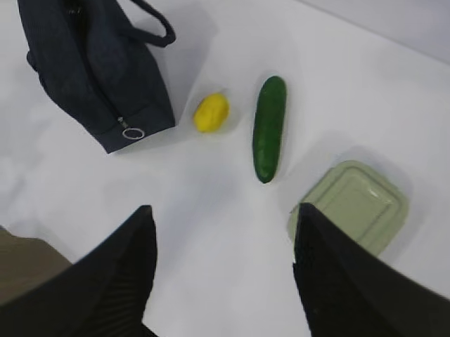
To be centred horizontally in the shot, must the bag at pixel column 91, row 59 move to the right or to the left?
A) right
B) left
A

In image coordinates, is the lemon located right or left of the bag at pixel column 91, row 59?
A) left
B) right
B

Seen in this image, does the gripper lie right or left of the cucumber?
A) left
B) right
A

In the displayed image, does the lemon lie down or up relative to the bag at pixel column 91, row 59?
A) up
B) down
B

